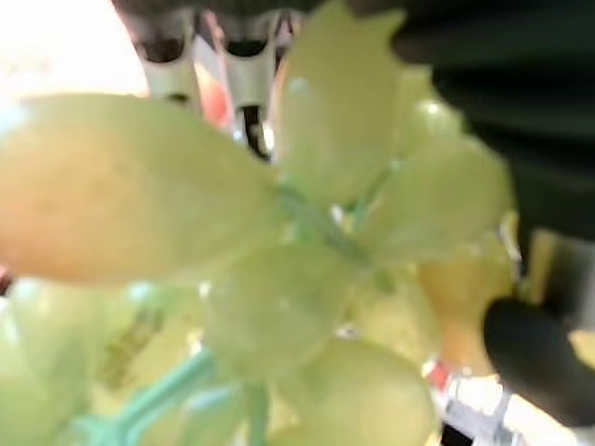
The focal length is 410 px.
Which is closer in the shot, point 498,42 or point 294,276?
point 498,42

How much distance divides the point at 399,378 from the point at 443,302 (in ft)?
0.08

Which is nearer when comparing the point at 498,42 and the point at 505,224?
the point at 498,42

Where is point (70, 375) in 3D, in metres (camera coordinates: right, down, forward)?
(-0.046, 0.031, 0.081)

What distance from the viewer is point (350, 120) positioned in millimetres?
80

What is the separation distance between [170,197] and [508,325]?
0.08m

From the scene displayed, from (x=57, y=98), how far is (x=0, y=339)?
0.05 meters

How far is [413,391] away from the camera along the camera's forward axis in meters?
0.09

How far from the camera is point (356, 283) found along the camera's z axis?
90 millimetres

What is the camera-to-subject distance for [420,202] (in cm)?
8.1

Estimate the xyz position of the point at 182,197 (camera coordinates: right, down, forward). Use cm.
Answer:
(-2.0, -0.4, 7.2)

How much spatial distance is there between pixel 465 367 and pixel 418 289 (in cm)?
2.3

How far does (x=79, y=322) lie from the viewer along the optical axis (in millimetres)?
84

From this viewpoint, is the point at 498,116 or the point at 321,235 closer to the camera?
the point at 498,116

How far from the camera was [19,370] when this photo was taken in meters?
0.08

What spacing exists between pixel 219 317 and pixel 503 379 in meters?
0.07

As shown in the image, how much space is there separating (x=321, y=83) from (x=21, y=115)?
0.05 m

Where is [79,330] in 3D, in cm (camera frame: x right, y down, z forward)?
(-4.5, 2.2, 8.3)

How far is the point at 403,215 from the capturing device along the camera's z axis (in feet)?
0.27

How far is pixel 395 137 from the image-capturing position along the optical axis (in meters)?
0.08

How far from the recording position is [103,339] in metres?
0.09
